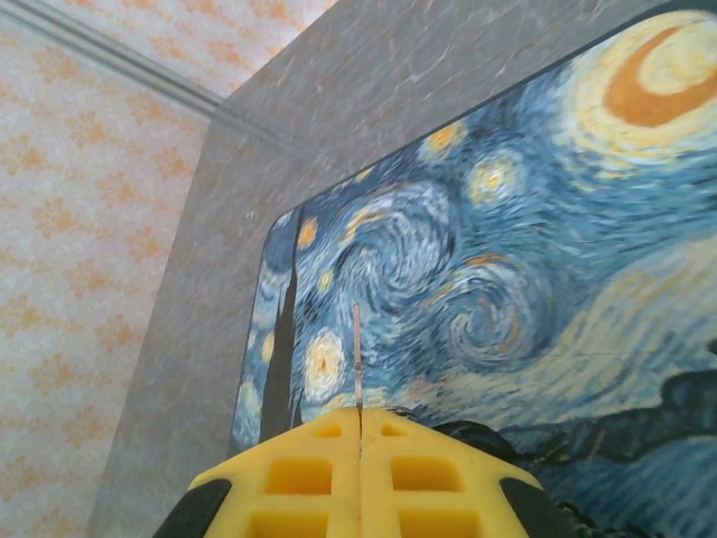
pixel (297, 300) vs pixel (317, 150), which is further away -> pixel (317, 150)
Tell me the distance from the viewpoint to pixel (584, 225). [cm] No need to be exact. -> 9 centimetres
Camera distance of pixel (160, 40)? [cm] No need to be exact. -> 62 centimetres
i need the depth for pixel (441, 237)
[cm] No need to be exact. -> 11 centimetres
